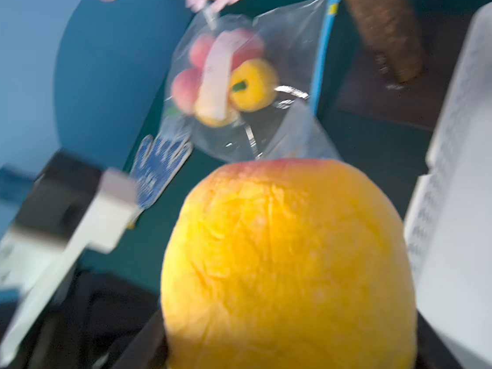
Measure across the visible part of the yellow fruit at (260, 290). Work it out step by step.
Real span ≈ 6.1 cm
Edges: (161, 290), (413, 290)
Span in the image = 413 − 161 = 252 px
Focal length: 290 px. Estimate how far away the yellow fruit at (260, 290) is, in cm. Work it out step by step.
Depth = focal length × real span ÷ span in the image = 290 × 6.1 ÷ 252 = 7.0 cm
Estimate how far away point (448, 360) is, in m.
0.067
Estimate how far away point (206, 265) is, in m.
0.069
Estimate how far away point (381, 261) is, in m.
0.067
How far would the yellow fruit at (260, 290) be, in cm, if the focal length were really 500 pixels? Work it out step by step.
Depth = focal length × real span ÷ span in the image = 500 × 6.1 ÷ 252 = 12.1 cm
